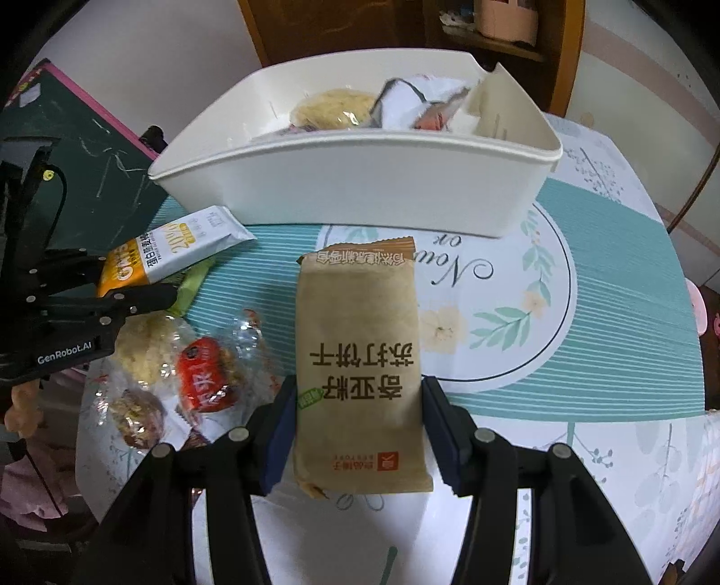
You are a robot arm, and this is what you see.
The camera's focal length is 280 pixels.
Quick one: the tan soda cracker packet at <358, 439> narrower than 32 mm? no
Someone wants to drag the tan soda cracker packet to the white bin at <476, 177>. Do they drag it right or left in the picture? right
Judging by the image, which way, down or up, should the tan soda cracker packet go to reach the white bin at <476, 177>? up
